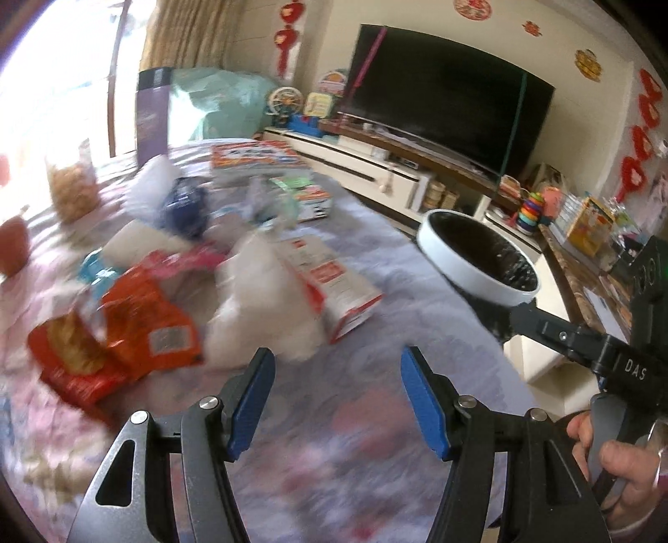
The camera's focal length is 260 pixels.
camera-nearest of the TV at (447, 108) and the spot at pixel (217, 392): spot at pixel (217, 392)
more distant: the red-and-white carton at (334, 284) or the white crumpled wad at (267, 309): red-and-white carton
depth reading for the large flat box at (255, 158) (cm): 36.1
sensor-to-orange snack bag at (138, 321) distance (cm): 12.0
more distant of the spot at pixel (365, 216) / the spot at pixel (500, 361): spot at pixel (365, 216)
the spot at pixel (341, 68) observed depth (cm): 131.6
